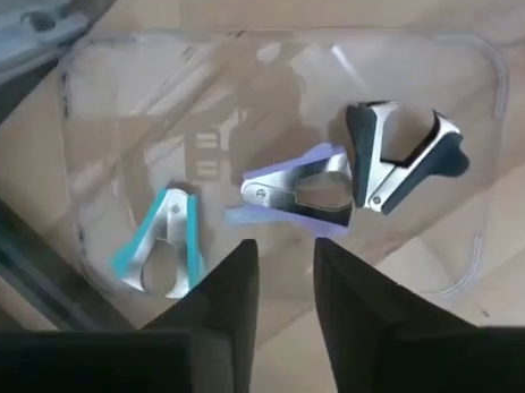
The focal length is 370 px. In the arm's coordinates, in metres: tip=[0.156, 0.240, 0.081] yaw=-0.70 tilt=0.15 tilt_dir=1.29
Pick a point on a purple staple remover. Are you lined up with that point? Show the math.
Purple staple remover: at (272, 205)
Going straight down, the gripper lands at: (283, 193)
Offset right in the picture: about -0.006 m
Offset up in the picture: about -0.007 m
Picture right, in the arm's axes = (cos(yaw), sin(yaw)) = (cos(-0.70), sin(-0.70)) = (0.765, -0.644)
Picture up, in the arm's axes = (-sin(yaw), cos(yaw)) = (0.644, 0.765)
Move = offset right * picture right + offset up * picture up = -0.006 * (0.765, -0.644) + (-0.007) * (0.644, 0.765) = (-0.009, -0.001) m
Target = tip + move = (0.156, 0.240) + (-0.009, -0.001) = (0.147, 0.239) m
Length of the move = sqrt((-0.009)^2 + (-0.001)^2) = 0.009 m
Lined up (within 0.02 m)? 0.009 < 0.02, so yes
